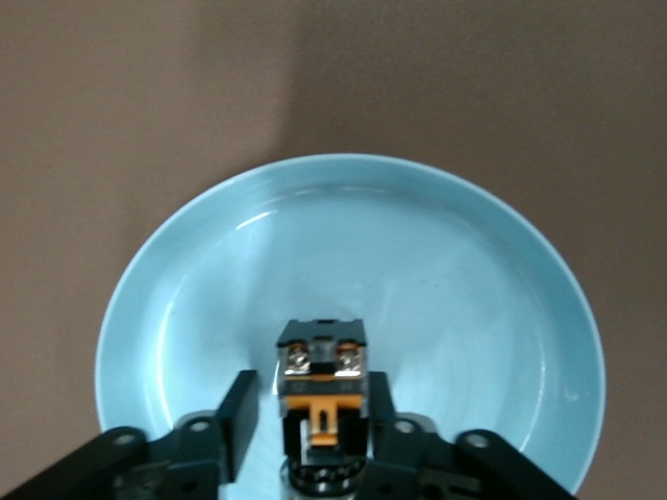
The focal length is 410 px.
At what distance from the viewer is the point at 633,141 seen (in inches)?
5.53

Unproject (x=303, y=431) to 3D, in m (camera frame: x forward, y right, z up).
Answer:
(0.126, -0.010, -0.056)

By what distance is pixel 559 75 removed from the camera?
0.449 ft

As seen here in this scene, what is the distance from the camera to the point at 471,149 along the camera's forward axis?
144 millimetres

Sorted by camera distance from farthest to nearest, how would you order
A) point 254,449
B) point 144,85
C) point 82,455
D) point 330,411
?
point 254,449 → point 144,85 → point 330,411 → point 82,455

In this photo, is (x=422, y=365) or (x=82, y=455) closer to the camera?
(x=82, y=455)

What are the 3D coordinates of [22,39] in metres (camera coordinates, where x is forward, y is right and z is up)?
(0.142, -0.111, 0.076)

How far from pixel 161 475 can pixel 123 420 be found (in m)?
0.067

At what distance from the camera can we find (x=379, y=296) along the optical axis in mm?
148

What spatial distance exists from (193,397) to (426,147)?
13.3cm

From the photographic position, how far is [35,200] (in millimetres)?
155

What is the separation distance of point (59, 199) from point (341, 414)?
0.133 m

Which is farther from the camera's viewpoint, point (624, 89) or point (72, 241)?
point (72, 241)

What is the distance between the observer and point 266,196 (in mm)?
140

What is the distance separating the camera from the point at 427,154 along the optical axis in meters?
0.145

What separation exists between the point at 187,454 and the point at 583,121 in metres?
0.161

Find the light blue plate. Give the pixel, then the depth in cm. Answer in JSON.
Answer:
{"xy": [417, 239], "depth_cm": 14.2}

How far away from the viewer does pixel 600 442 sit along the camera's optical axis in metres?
0.167

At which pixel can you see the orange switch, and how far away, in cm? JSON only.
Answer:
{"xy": [323, 359], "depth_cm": 12.8}
